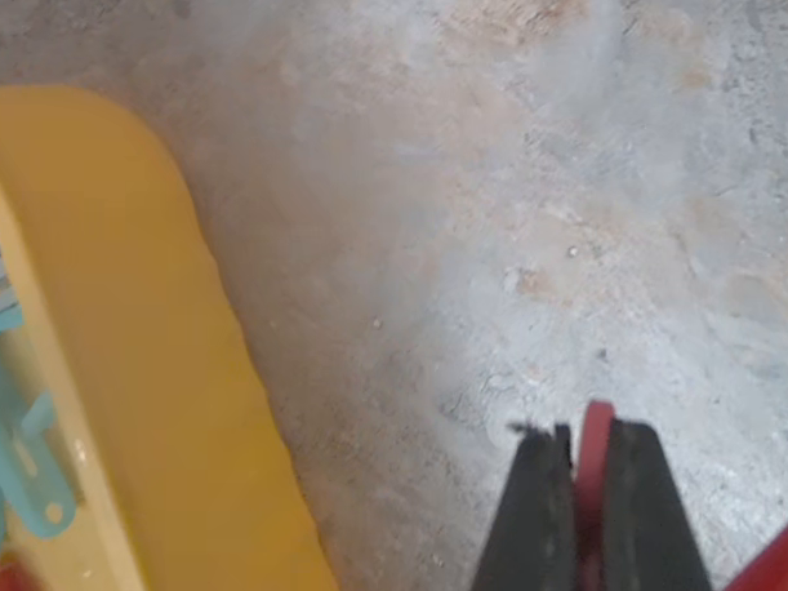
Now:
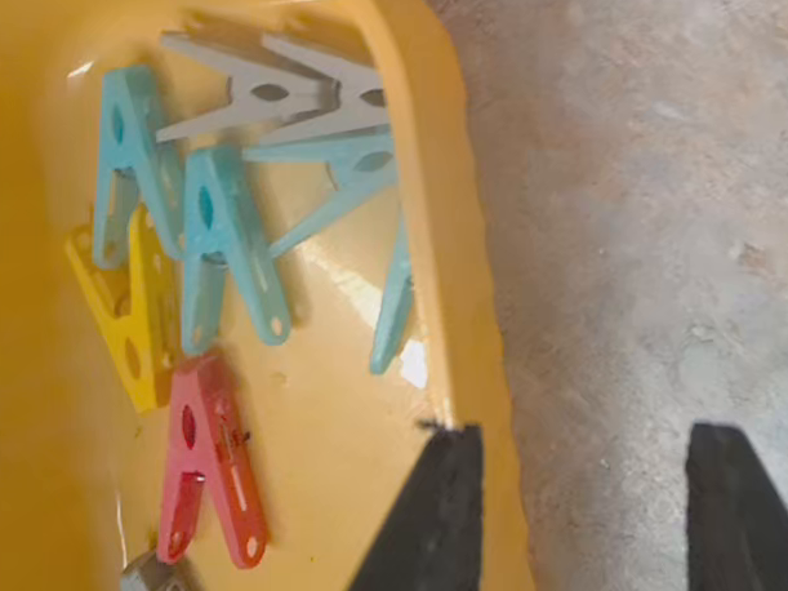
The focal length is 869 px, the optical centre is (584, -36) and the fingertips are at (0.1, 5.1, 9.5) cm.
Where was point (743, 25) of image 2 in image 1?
[458, 32]
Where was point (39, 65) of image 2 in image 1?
out of view
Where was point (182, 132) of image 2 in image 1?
out of view
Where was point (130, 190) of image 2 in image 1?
out of view
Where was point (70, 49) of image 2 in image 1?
out of view
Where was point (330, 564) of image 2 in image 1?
out of view
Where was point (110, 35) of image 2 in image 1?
out of view
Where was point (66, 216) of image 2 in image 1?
out of view
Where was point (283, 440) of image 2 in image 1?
out of view
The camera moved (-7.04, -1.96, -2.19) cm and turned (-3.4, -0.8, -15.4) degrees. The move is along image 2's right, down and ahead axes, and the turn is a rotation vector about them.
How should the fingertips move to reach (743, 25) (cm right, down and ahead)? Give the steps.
In image 1: (458, 32)
Lens distortion: small
Corrected for the turn = (458, 32) rotated by (3.4, 0.8, 15.4) degrees = (464, -53)
Parallax in x = 464 - 743 = -279 px
Pixels from centre = 464 - 584 = -120 px
Depth = (focal length * move right - pixels from centre * move ahead) / parallax = (869 * (-7.04) - (-120) * (-2.19)) / (-279) = (-6117.76 - 262.8) / (-279) = -6380.56 / (-279) = 22.9 cm
Right of the camera = (x - centre x) * depth / focal length = (743 - 584) * 22.9 / 869 = 4.2 cm
Down from the camera = (y - centre y) * depth / focal length = (25 - (-36)) * 22.9 / 869 = 1.6 cm
From the fingertips = (right, down, depth) - fingertips = (4.2, 1.6, 22.9) - (0.1, 5.1, 9.5) = (4.1, -3.5, 13.4) cm
If I closed now, would that point be between the fingertips? no
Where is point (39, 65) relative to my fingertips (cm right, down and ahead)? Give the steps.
In image 1: out of view, so can't triangulate
Depth by eye ≈ 26.0 cm
Right of the camera ≈ -16.3 cm
Down from the camera ≈ 2.8 cm
From the fingertips = (right, down, depth) - fingertips = (-16.3, 2.8, 26.0) - (0.1, 5.1, 9.5) = (-16.4, -2.3, 16.5) cm
If I closed now, would that point be between the fingertips? no
